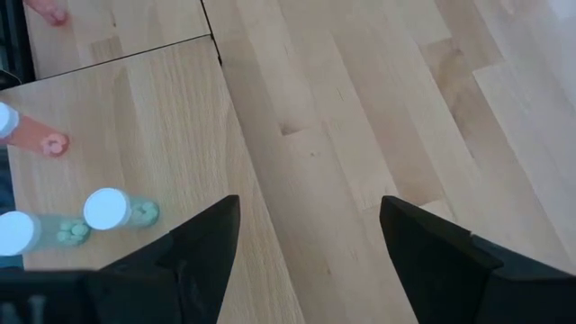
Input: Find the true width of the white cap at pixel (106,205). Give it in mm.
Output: around 28 mm
